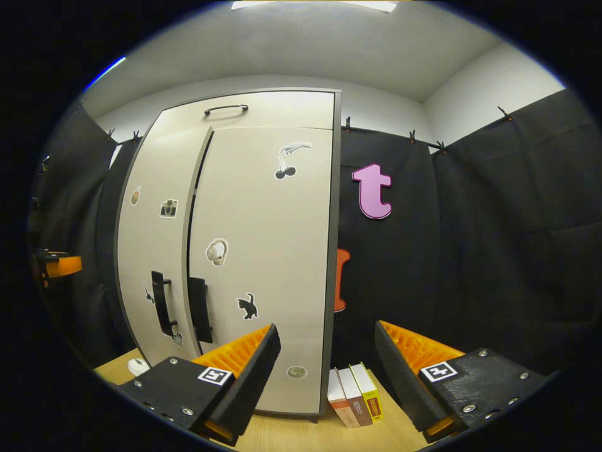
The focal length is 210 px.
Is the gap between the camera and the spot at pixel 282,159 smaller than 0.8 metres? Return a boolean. True
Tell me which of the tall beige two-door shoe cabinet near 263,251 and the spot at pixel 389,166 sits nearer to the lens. In the depth comparison of the tall beige two-door shoe cabinet near 263,251 and the spot at pixel 389,166, the closer one is the tall beige two-door shoe cabinet near 263,251.
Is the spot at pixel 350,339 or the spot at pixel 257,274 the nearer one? Measured from the camera, the closer of the spot at pixel 350,339 and the spot at pixel 257,274 is the spot at pixel 257,274.
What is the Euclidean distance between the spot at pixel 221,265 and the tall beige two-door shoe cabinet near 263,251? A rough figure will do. The vector from the spot at pixel 221,265 to the tall beige two-door shoe cabinet near 263,251 has a length of 0.08 metres.
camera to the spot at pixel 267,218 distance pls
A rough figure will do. The spot at pixel 267,218 has a depth from the camera of 0.34 metres.
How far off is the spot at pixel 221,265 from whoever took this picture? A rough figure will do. Along the camera's viewing axis, the spot at pixel 221,265 is 0.32 metres out.
